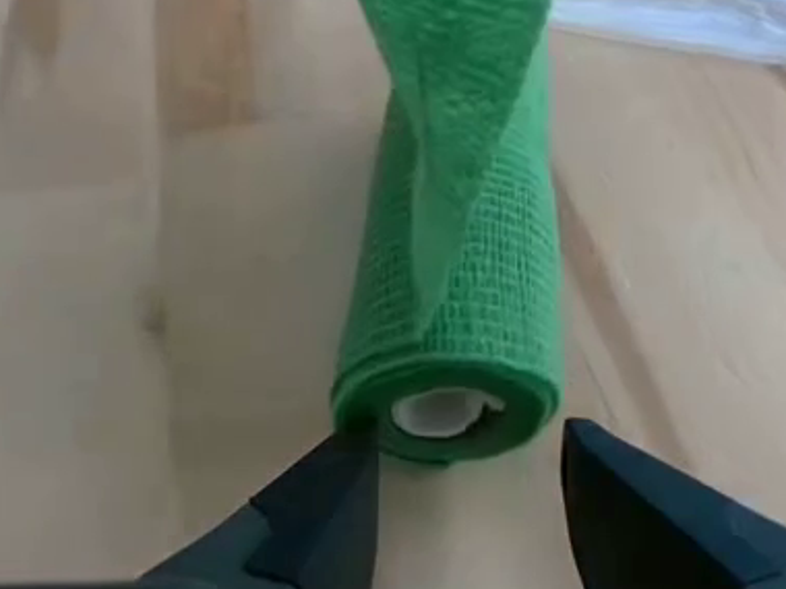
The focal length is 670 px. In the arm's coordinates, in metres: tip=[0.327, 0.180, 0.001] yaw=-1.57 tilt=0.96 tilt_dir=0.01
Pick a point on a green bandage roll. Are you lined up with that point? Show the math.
Green bandage roll: at (447, 379)
Going straight down, the gripper lands at: (475, 444)
Offset right in the image: about -0.005 m
Offset up in the image: about 0.003 m
Image right, in the arm's axes = (cos(yaw), sin(yaw)) = (cos(-1.57), sin(-1.57)) = (0.001, -1.000)
Image up, in the arm's axes = (-sin(yaw), cos(yaw)) = (1.000, 0.001)
Move = offset right * image right + offset up * image up = -0.005 * (0.001, -1.000) + 0.003 * (1.000, 0.001) = (0.003, 0.005) m
Goal = tip + move = (0.327, 0.180) + (0.003, 0.005) = (0.330, 0.185) m
Length of the move = sqrt(0.003^2 + 0.005^2) = 0.006 m
Lined up (within 0.02 m)? 0.006 < 0.02, so yes
